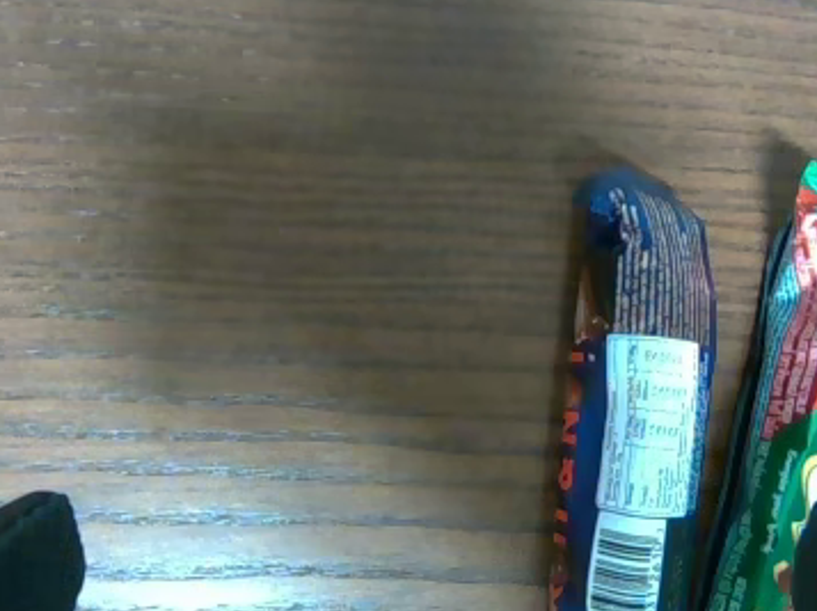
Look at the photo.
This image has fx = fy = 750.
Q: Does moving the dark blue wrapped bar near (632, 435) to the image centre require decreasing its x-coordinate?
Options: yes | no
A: yes
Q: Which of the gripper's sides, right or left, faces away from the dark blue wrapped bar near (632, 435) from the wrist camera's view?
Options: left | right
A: left
